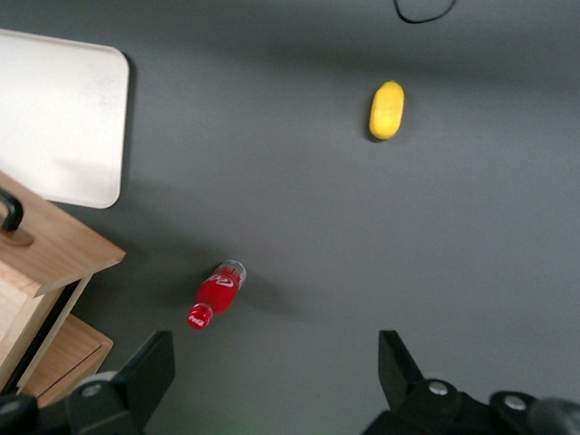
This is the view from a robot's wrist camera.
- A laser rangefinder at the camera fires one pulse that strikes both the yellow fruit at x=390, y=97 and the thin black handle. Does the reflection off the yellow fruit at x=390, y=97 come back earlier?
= no
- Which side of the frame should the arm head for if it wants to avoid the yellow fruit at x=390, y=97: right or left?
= left
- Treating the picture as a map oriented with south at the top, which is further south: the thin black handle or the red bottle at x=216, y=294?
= the thin black handle
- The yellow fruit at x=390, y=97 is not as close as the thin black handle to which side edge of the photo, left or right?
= left
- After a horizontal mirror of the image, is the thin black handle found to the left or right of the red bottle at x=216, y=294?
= right
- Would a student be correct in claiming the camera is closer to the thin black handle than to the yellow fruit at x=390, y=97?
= yes
